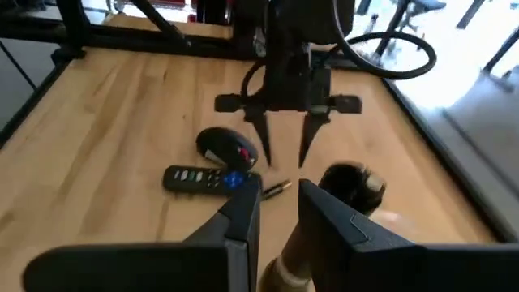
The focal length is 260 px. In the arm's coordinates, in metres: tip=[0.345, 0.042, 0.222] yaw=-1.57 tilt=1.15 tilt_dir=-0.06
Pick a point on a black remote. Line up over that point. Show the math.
Black remote: pixel (190, 179)
Going straight down, the gripper lands: below the image
Offset right in the image: about -0.078 m
Offset up in the image: about 0.162 m
Image right, in the arm's axes = (cos(yaw), sin(yaw)) = (cos(-1.57), sin(-1.57)) = (0.001, -1.000)
Image up, in the arm's axes = (-sin(yaw), cos(yaw)) = (1.000, 0.001)
Move = offset right * image right + offset up * image up = -0.078 * (0.001, -1.000) + 0.162 * (1.000, 0.001) = (0.162, 0.078) m
New position = tip + move = (0.345, 0.042) + (0.162, 0.078) = (0.507, 0.120) m
Distance to move = sqrt(0.162^2 + 0.078^2) = 0.180 m
Lined up already (within 0.02 m)? 0.180 >= 0.02, so no
